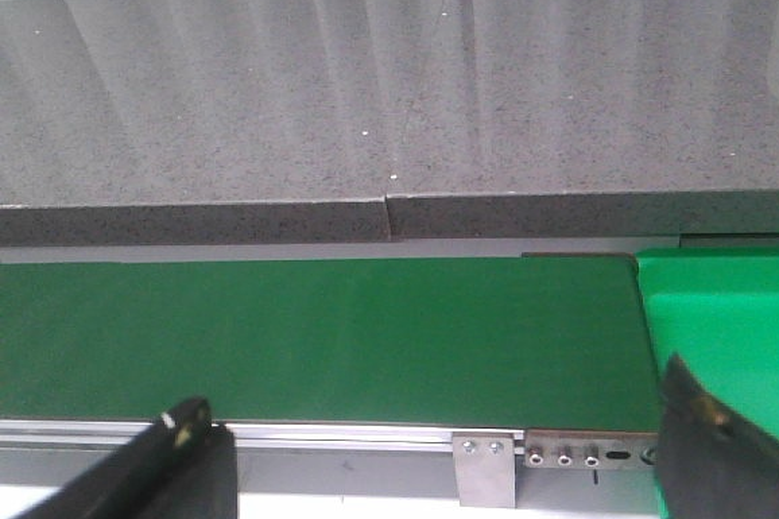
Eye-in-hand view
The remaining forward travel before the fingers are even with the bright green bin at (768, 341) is 33.3 cm.
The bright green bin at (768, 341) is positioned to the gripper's right.
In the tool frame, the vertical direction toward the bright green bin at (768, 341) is down.
